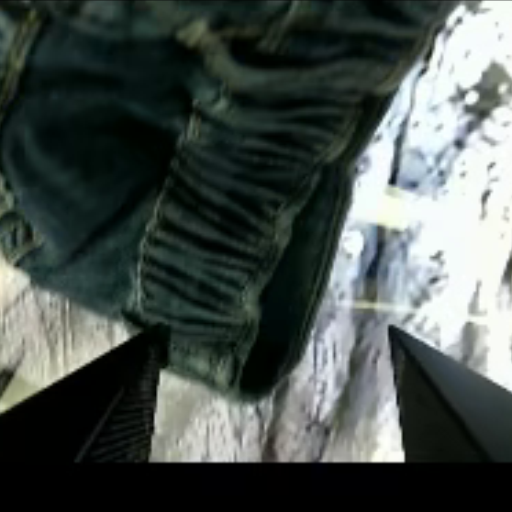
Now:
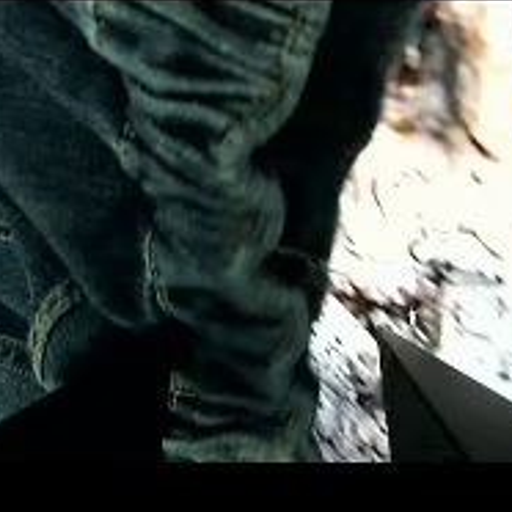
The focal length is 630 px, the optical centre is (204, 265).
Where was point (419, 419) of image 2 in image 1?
on the gripper
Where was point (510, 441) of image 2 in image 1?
on the gripper
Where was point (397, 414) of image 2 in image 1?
on the gripper
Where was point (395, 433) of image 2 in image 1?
on the gripper
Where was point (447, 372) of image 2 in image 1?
on the gripper
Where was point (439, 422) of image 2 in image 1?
on the gripper
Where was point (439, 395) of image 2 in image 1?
on the gripper
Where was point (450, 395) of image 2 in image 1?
on the gripper
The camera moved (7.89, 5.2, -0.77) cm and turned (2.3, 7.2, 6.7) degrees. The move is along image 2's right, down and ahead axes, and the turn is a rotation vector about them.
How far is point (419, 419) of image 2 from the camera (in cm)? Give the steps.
In image 1: it moves with the camera, so can't triangulate
Estimated depth ≈ 13.1 cm
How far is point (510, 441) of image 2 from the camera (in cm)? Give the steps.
In image 1: it moves with the camera, so can't triangulate
Estimated depth ≈ 10.3 cm
